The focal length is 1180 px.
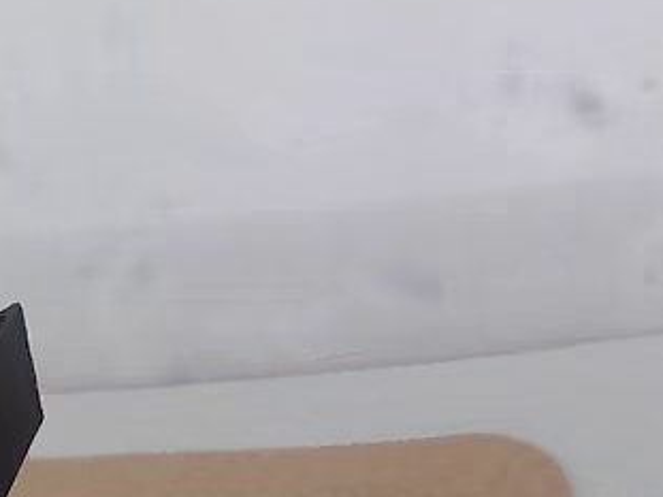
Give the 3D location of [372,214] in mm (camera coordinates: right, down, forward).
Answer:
(29, -24, 832)

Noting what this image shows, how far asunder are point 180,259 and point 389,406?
37.0cm

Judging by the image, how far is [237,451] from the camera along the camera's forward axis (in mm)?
509

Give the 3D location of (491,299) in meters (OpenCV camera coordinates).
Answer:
(0.117, 0.038, 0.863)

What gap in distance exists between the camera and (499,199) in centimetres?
81.9

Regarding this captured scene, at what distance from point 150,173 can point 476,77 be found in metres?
0.240

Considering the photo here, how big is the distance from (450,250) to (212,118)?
7.69 inches

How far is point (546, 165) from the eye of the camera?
0.801 metres

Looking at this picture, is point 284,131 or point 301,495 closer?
point 301,495

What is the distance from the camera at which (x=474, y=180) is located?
0.812 meters

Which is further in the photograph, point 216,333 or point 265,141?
point 216,333

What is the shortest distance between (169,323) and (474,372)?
405 millimetres

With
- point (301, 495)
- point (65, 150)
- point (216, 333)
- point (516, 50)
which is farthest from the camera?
point (216, 333)

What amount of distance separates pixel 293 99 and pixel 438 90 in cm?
9.8

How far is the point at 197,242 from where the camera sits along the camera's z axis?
855 mm

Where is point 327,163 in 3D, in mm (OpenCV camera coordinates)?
(-3, -59, 813)

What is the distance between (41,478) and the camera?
1.662 ft

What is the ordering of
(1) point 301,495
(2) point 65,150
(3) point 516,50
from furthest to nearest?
(2) point 65,150 > (3) point 516,50 > (1) point 301,495

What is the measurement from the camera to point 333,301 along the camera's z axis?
0.874 m

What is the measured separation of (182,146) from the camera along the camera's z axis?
0.814 metres

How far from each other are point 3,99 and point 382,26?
0.277m

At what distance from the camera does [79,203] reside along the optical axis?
84.5cm
